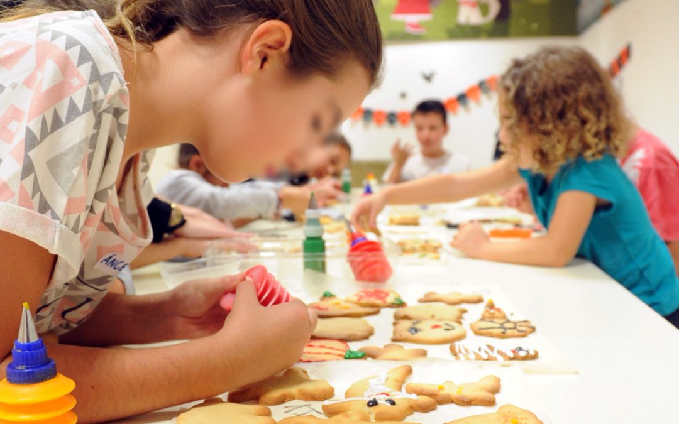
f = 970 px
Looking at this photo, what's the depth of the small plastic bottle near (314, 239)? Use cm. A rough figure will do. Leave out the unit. 141
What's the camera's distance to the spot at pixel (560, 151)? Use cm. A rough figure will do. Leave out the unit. 147
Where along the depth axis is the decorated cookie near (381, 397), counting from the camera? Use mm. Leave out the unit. 962
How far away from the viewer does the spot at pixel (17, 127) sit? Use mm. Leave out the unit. 850
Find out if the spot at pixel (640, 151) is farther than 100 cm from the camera Yes
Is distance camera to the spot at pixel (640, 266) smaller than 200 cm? Yes
